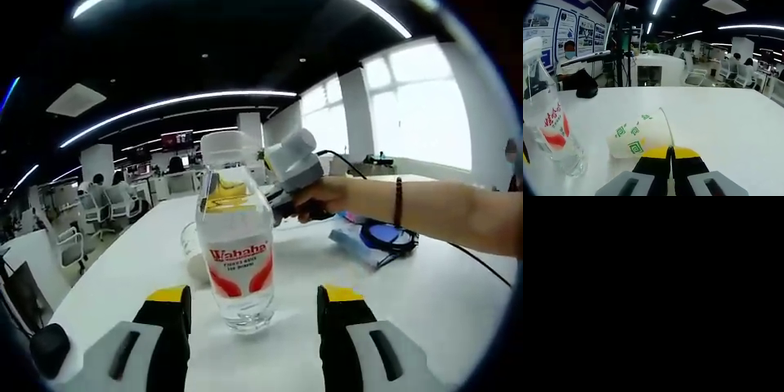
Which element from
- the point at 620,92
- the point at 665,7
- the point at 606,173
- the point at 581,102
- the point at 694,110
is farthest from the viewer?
the point at 665,7

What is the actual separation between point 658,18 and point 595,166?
518.8 cm

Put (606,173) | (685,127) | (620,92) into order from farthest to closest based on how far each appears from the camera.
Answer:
(620,92)
(685,127)
(606,173)

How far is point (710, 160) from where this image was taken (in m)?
0.135

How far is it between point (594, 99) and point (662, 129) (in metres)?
0.295

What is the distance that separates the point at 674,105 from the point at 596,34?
143.40 inches

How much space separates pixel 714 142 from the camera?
0.170 metres

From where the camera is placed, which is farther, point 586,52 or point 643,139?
point 586,52

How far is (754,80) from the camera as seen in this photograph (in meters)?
2.158

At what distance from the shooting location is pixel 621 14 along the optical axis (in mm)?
514

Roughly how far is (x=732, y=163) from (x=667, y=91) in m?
0.322

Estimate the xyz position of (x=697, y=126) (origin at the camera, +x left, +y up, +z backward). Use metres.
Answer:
(-0.095, -0.063, -0.216)

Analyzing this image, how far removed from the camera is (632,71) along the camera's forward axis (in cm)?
178.0

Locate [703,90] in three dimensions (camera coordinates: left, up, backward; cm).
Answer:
(-21.1, 3.2, -42.1)

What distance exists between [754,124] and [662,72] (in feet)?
5.659

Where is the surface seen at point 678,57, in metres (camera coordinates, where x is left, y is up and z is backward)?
(-0.554, 0.925, -2.289)

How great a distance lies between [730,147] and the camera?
0.151 metres

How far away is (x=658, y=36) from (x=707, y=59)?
2.511m

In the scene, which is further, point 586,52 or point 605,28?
point 605,28

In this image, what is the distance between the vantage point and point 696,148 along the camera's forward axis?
16.2 cm

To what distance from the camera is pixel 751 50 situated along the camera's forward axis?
2.887m

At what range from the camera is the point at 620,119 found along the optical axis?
0.240m
